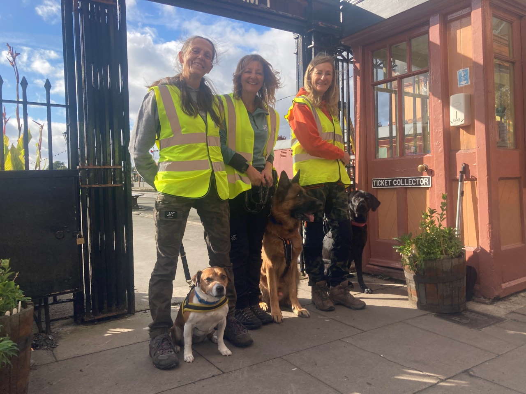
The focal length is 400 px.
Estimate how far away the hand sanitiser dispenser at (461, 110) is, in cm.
389.3
